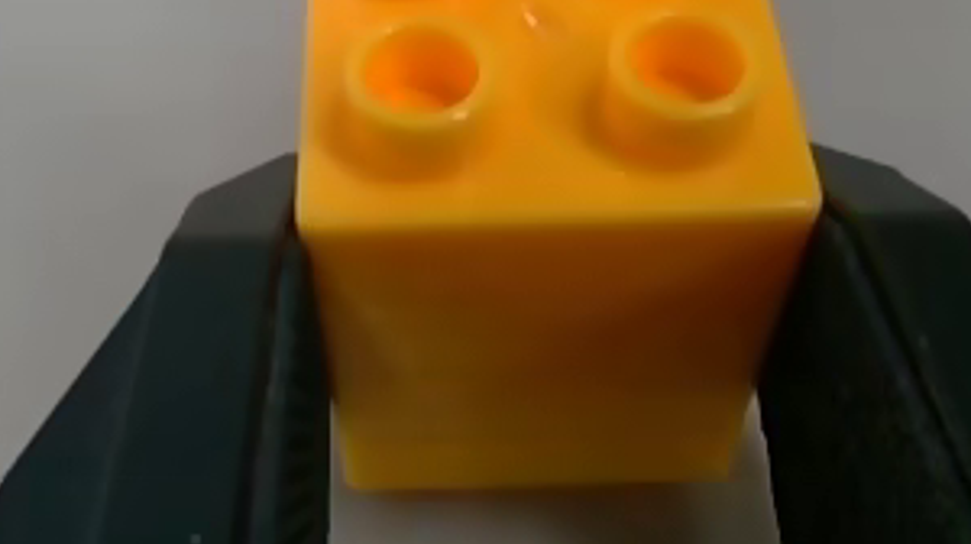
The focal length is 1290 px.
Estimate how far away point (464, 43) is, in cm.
8.2
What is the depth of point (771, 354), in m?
0.088
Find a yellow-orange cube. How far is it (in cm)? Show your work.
Position in the image: (558, 186)
Edges: (297, 174), (812, 159)
Span in pixels = sqrt((812 - 297)^2 + (174 - 159)^2) = 515 px
True span ≈ 3.2 cm
Depth = focal length * true span / span in pixels = 1290 * 3.2 / 515 = 8.0 cm
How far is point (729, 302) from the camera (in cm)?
8.4
